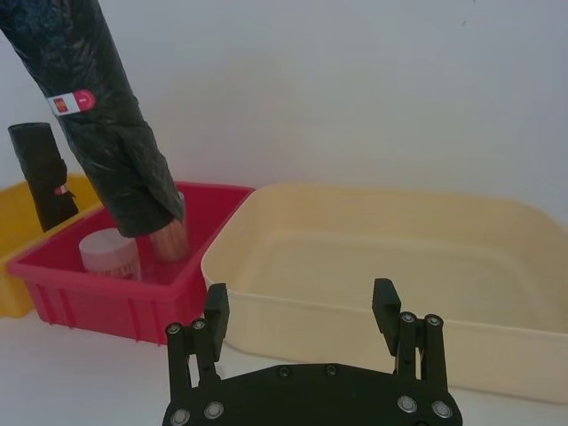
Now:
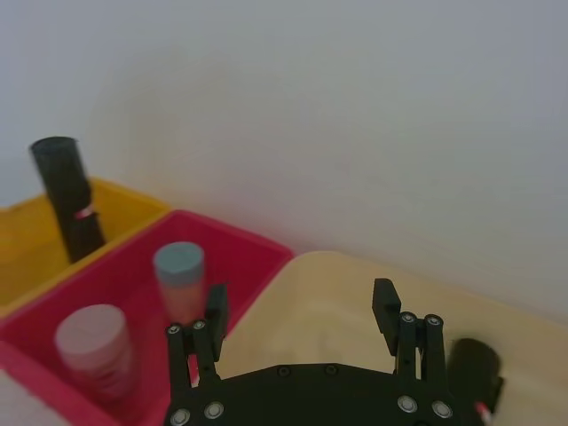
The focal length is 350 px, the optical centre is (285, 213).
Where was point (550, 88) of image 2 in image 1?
out of view
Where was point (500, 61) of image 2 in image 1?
out of view
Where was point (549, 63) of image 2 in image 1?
out of view
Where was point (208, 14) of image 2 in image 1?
out of view
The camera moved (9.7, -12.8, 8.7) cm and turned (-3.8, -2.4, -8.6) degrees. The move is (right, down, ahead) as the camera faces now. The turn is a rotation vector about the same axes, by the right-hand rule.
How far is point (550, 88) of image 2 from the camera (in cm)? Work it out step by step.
In image 1: out of view, so can't triangulate
Estimated depth: about 29.2 cm
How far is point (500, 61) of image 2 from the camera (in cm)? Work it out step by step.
In image 1: out of view, so can't triangulate
Estimated depth: about 29.8 cm
